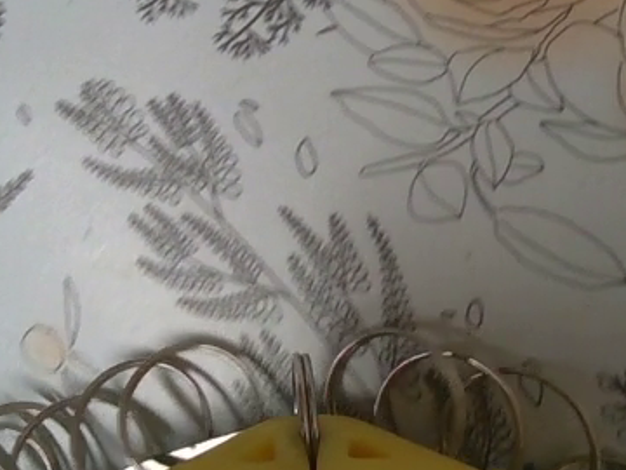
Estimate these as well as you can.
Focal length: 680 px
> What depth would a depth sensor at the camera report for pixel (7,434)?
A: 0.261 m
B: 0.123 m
B
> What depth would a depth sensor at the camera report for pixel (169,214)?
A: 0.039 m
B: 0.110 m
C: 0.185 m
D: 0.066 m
B
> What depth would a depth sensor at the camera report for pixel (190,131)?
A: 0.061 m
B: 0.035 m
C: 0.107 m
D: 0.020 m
C
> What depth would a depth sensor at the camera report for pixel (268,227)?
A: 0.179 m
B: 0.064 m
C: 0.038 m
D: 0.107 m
D
